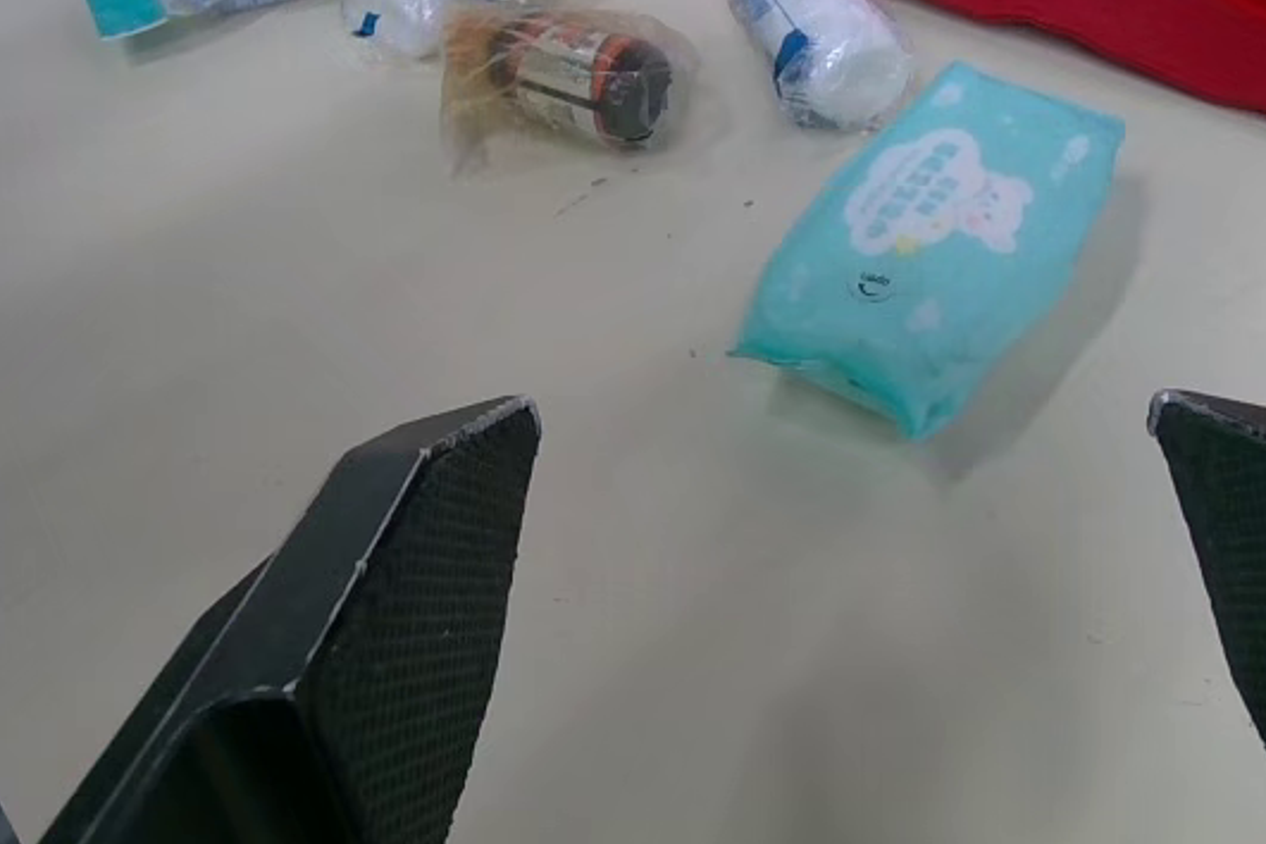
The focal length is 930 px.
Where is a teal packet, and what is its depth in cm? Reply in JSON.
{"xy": [938, 246], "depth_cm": 18.0}
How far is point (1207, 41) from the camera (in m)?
0.24
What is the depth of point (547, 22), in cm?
23.7
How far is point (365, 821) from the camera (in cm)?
6.1
